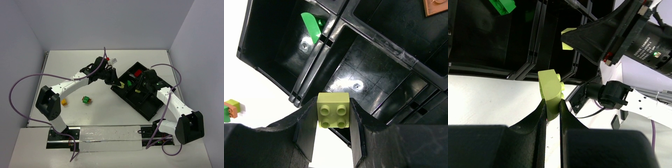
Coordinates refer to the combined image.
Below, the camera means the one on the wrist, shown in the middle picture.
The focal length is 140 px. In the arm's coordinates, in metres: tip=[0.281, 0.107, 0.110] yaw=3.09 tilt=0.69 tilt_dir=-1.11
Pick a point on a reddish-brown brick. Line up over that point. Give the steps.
Reddish-brown brick: pixel (436, 6)
Where the gripper would land: (333, 100)
Gap right in the picture ≈ 0.095 m
Gap up in the picture ≈ 0.100 m
Picture right, in the arm's axes = (cos(yaw), sin(yaw)) = (cos(3.09), sin(3.09)) = (-0.999, 0.052)
Picture up, in the arm's axes = (-sin(yaw), cos(yaw)) = (-0.052, -0.999)
Move = gap right * picture right + gap up * picture up = 0.095 * (-0.999, 0.052) + 0.100 * (-0.052, -0.999) = (-0.100, -0.095) m
Goal = tip + move = (0.281, 0.107) + (-0.100, -0.095) = (0.181, 0.012) m
Length of the move = sqrt((-0.100)^2 + (-0.095)^2) = 0.138 m
Lined up before the move (within 0.02 m)? 0.138 >= 0.02, so no
